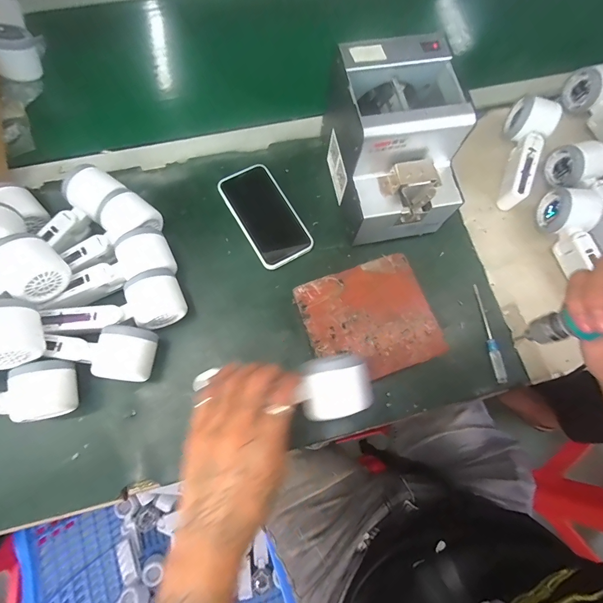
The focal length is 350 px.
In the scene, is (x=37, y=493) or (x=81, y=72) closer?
(x=37, y=493)

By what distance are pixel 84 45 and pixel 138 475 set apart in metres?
1.02

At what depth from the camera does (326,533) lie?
0.50 meters

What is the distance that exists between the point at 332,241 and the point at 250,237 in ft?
0.36

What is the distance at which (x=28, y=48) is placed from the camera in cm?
50.5

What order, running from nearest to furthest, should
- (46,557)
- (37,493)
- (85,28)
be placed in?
1. (37,493)
2. (46,557)
3. (85,28)

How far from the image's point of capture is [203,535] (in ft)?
0.87

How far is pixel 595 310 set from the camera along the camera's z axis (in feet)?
0.78

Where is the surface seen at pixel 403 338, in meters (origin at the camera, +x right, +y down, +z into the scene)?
(0.116, 0.042, 0.398)

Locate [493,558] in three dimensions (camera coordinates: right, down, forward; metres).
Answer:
(0.184, 0.247, 0.333)

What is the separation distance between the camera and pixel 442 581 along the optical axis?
0.32 m

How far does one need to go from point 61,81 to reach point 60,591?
46.64 inches

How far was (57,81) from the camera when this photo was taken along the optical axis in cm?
90.1

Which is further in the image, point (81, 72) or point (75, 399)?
point (81, 72)

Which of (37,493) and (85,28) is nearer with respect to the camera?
(37,493)

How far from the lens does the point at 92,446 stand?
38.9 centimetres

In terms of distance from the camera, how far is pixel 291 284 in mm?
446

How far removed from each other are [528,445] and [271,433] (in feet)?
3.65

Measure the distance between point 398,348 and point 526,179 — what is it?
0.30 meters

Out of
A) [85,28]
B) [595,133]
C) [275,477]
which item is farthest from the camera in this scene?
[85,28]

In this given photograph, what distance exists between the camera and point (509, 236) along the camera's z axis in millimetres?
484

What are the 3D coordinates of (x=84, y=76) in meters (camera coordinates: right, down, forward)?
(-0.568, -0.588, 0.908)

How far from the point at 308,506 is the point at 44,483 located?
1.098 feet
